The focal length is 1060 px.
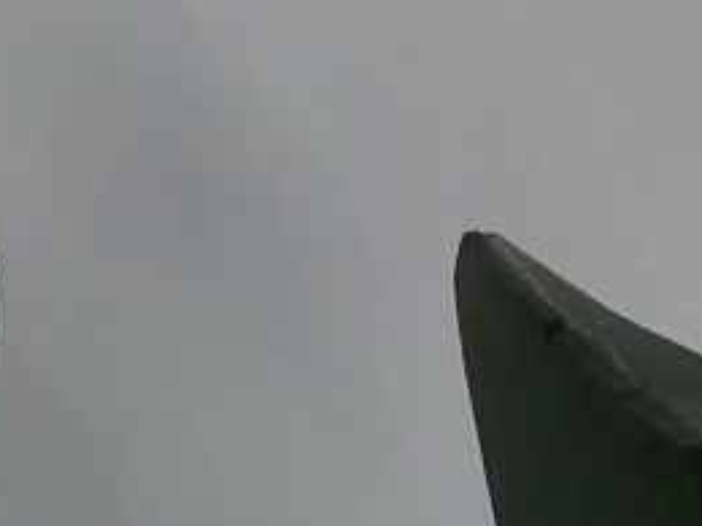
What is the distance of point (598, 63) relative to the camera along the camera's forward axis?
326mm

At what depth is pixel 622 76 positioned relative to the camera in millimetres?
326

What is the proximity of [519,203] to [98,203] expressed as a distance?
13.1 centimetres

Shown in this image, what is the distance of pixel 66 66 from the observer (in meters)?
0.329

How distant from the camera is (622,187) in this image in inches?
12.86

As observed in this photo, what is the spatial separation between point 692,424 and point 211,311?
0.253 metres

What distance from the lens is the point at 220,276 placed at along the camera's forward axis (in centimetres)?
33.0

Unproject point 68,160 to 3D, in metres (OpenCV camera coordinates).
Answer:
(-0.091, -0.034, 0.330)

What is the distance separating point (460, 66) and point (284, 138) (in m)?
0.059

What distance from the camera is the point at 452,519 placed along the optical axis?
13.02 inches

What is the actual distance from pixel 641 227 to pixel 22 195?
19.2 cm

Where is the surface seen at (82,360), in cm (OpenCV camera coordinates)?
(-8.5, 3.0, 33.2)

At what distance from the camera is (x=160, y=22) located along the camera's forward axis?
1.077 feet

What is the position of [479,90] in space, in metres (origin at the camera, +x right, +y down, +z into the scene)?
(0.039, -0.055, 0.327)

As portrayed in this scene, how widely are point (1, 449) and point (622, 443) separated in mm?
276

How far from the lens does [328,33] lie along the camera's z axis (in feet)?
1.074

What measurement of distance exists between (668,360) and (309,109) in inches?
9.30

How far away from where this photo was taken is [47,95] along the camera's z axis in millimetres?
330
